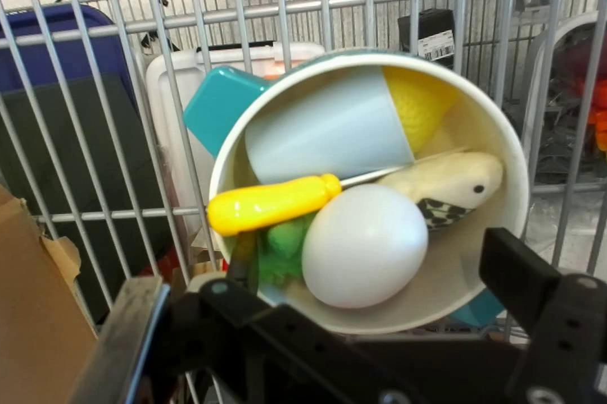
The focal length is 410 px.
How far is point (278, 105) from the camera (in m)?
0.16
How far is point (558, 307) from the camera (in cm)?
9.8
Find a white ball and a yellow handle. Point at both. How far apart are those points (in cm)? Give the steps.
White ball: at (366, 239), depth ≈ 14.8 cm
Yellow handle: at (250, 208), depth ≈ 15.8 cm
Offset in the image plane ≈ 4.4 cm
Depth offset = 15.8 - 14.8 = 1.0 cm
Total distance = √(offset in the image plane² + depth offset²) = √(4.4² + 1.0²) = 4.5 cm
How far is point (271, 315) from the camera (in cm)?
9.5
